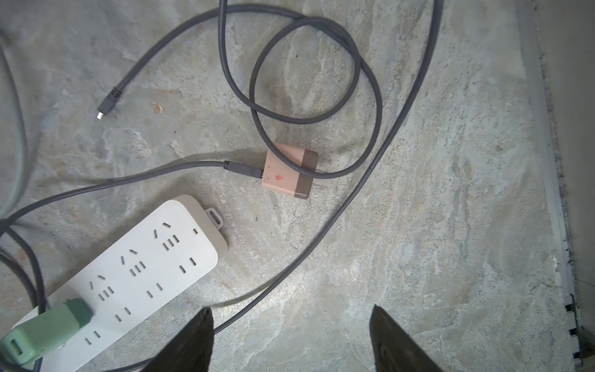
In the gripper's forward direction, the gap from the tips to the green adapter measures 4 cm.
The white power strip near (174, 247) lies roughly 15 cm from the fingertips.
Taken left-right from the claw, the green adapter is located 20 cm left.
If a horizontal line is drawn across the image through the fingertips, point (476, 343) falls below it.
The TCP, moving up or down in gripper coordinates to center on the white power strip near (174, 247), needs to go 4 cm down.
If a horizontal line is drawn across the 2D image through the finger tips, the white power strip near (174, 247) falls above it.
